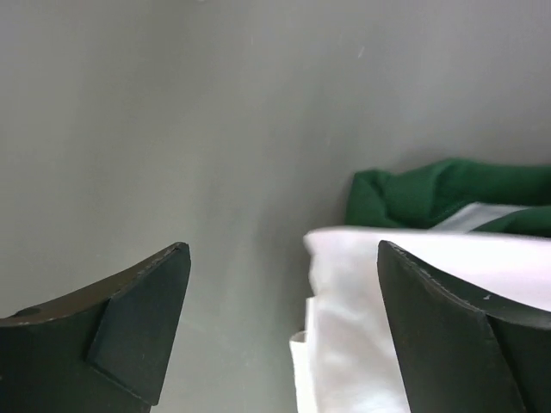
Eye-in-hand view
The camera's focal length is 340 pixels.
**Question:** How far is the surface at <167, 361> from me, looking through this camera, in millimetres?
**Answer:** 121 mm

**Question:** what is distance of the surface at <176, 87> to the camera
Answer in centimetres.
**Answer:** 20.5 cm

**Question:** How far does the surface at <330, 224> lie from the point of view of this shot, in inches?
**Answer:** 8.0 in

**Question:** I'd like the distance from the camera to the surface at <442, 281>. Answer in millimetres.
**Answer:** 96 mm

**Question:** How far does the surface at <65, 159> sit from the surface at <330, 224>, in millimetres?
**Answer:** 171 mm

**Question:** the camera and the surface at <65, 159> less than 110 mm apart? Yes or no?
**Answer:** no

